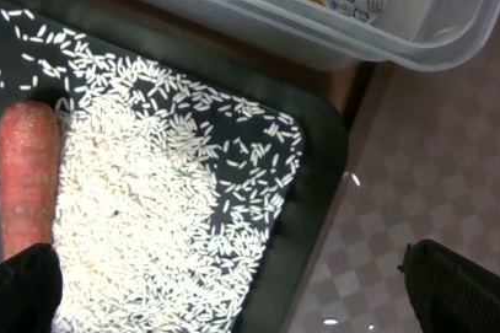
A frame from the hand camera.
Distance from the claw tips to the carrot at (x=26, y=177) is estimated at 126 millimeters.
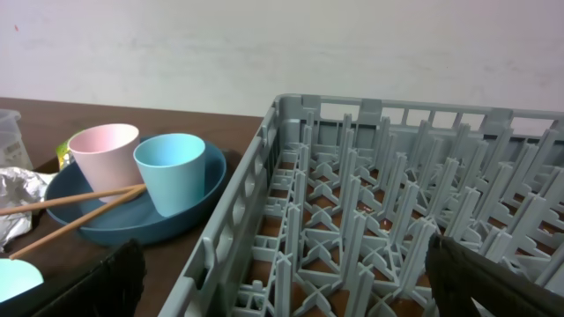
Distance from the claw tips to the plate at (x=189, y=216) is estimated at 229 millimeters.
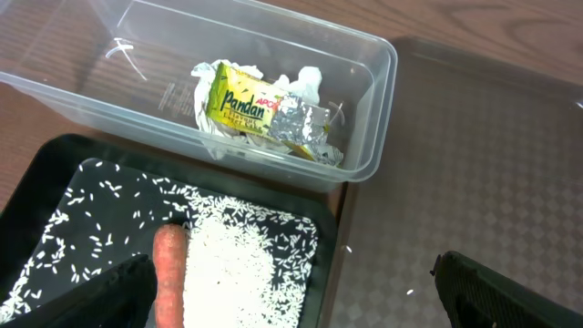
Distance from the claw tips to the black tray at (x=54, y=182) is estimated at 283 millimeters.
